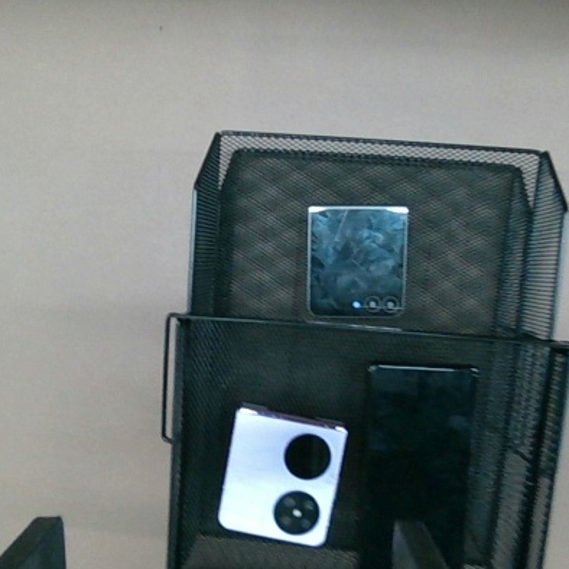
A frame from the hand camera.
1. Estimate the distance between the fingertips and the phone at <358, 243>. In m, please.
0.290
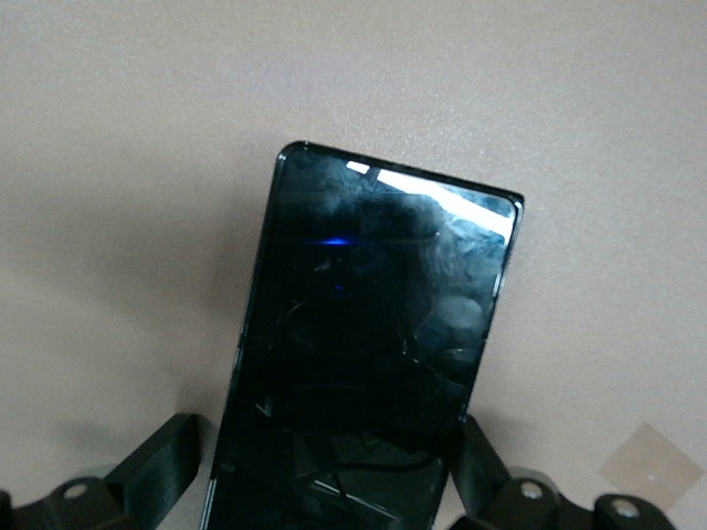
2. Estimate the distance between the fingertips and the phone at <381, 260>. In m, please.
0.078
